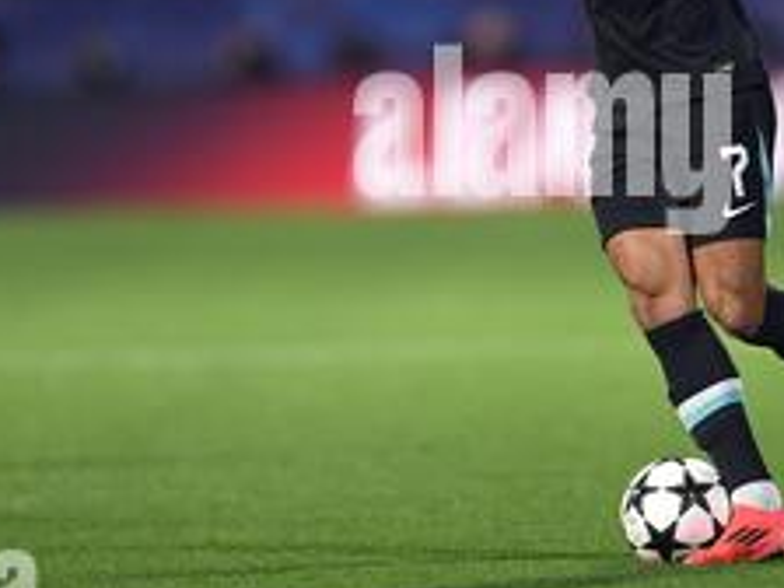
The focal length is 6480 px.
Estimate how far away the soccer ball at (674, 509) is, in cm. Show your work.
Opposite edges: (619, 509), (730, 509)
Actual size ≈ 31.1 cm
Size in pixels = 730 - 619 = 111 px
Distance from the camera = focal length · actual size / size in pixels = 6480 · 31.1 / 111 = 1815.6 cm
